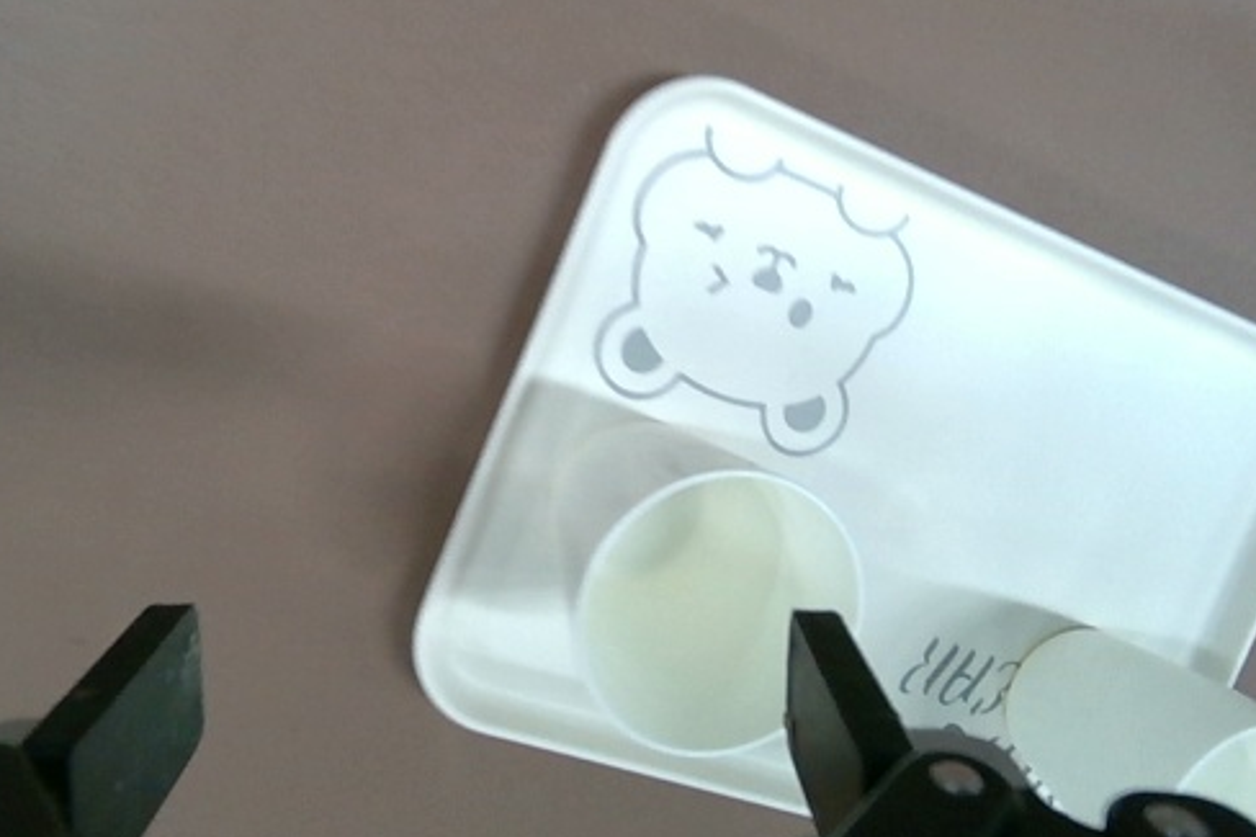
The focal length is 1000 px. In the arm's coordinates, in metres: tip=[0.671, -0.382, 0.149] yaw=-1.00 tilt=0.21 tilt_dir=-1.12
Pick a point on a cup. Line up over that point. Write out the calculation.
Cup: pixel (1110, 719)
Where the gripper would land: (422, 433)
Error right in the image ≈ 0.218 m
Error up in the image ≈ -0.102 m
Image right, in the arm's axes = (cos(yaw), sin(yaw)) = (cos(-1.00), sin(-1.00)) = (0.540, -0.841)
Image up, in the arm's axes = (-sin(yaw), cos(yaw)) = (0.841, 0.540)
Move = error right × image right + error up × image up = 0.218 × (0.540, -0.841) + (-0.102) × (0.841, 0.540) = (0.032, -0.238) m
Goal = tip + move = (0.671, -0.382) + (0.032, -0.238) = (0.703, -0.620) m
Distance to move = √(0.032² + (-0.238)²) = 0.240 m
Already lined up (within 0.02 m)? 0.240 ≥ 0.02, so no
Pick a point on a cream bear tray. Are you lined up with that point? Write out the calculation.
Cream bear tray: pixel (1048, 441)
Where the gripper would land: (422, 433)
Error right in the image ≈ 0.221 m
Error up in the image ≈ -0.018 m
Image right, in the arm's axes = (cos(yaw), sin(yaw)) = (cos(-1.00), sin(-1.00)) = (0.540, -0.841)
Image up, in the arm's axes = (-sin(yaw), cos(yaw)) = (0.841, 0.540)
Move = error right × image right + error up × image up = 0.221 × (0.540, -0.841) + (-0.018) × (0.841, 0.540) = (0.104, -0.196) m
Goal = tip + move = (0.671, -0.382) + (0.104, -0.196) = (0.775, -0.578) m
Distance to move = √(0.104² + (-0.196)²) = 0.222 m
Lined up (within 0.02 m)? 0.222 ≥ 0.02, so no
